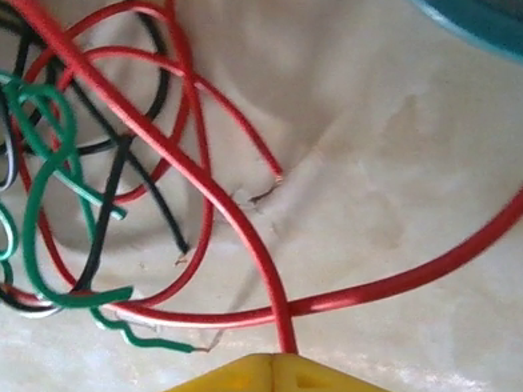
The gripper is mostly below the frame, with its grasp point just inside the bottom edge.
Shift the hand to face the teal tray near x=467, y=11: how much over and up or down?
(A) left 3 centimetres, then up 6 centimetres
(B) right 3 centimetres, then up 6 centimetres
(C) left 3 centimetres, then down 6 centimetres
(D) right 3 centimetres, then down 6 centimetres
B
